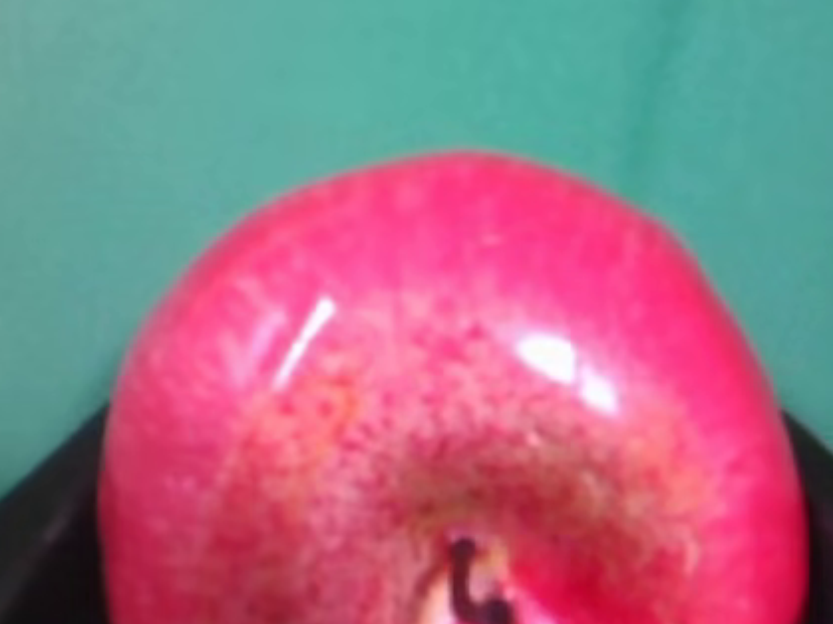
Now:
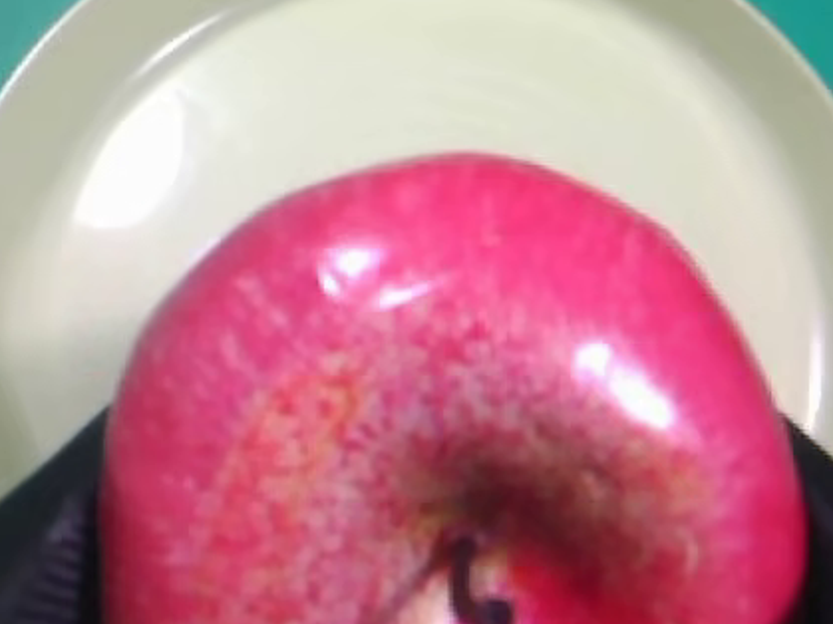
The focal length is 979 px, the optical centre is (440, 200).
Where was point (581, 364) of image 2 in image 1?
moved
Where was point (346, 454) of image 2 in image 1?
moved
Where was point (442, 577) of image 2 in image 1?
moved
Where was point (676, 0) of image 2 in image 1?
out of view
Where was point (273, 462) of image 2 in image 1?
moved
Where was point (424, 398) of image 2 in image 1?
moved
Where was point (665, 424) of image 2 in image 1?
moved
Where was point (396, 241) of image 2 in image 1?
moved
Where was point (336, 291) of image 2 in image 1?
moved
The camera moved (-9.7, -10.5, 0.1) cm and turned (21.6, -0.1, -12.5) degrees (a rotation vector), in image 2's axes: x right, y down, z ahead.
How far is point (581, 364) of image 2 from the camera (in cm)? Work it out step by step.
In image 1: it moved, so can't triangulate
Depth ≈ 8.2 cm
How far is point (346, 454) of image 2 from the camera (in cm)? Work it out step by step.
In image 1: it moved, so can't triangulate
Depth ≈ 8.1 cm
